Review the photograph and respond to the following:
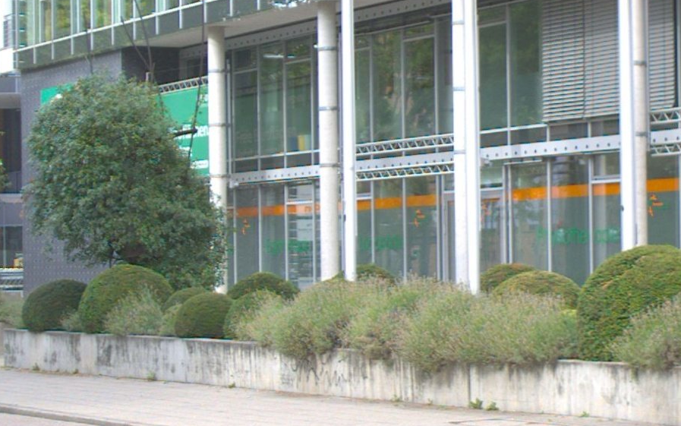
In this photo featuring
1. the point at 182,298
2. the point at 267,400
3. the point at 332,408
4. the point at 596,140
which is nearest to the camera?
the point at 332,408

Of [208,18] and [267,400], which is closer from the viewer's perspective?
[267,400]

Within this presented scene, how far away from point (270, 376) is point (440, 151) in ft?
50.8

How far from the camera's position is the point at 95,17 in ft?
202

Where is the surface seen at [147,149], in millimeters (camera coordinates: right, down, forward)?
(-2834, -929, 38125)

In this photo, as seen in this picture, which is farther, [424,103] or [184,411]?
[424,103]

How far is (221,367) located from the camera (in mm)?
33608

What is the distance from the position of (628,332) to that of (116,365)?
14.6 metres

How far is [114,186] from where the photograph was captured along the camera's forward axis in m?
38.2

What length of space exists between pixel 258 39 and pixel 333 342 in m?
27.3

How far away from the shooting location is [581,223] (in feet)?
148

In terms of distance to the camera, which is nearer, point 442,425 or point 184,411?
point 442,425

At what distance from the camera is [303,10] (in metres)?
51.0

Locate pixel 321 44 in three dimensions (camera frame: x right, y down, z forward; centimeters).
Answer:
(-40, -349, 5426)

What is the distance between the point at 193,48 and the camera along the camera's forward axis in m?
58.7

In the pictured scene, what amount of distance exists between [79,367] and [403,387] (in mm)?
11416

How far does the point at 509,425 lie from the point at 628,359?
4.93ft

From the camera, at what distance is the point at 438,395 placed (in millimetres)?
27913

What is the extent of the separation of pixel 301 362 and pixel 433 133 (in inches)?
755

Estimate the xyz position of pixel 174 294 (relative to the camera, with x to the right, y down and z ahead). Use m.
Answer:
(-2.38, 1.16, 37.33)

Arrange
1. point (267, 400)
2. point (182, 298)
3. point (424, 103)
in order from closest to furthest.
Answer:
1. point (267, 400)
2. point (182, 298)
3. point (424, 103)

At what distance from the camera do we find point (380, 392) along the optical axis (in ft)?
95.7

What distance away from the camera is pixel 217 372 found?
1333 inches
